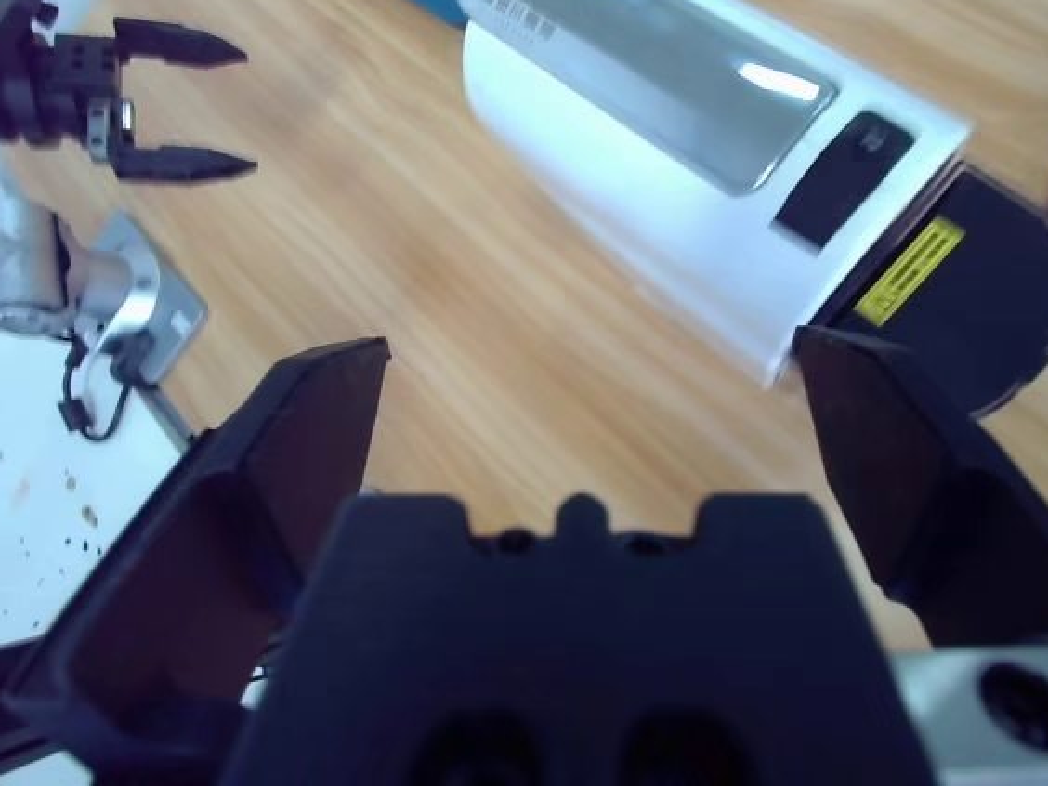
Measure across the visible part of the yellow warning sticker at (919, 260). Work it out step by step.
Physical span ≈ 5.0 cm
Endpoints: (866, 319), (953, 223)
Span in the image = √((953 − 866)² + (319 − 223)²) = 130 px
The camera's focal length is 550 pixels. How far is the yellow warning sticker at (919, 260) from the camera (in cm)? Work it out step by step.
Distance from the camera = focal length × physical span / span in the image = 550 × 5.0 / 130 = 21.2 cm
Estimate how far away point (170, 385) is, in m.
0.55
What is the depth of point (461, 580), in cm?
5.0
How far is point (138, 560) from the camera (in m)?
0.06
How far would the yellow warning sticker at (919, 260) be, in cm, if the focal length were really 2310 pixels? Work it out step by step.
Distance from the camera = focal length × physical span / span in the image = 2310 × 5.0 / 130 = 88.8 cm
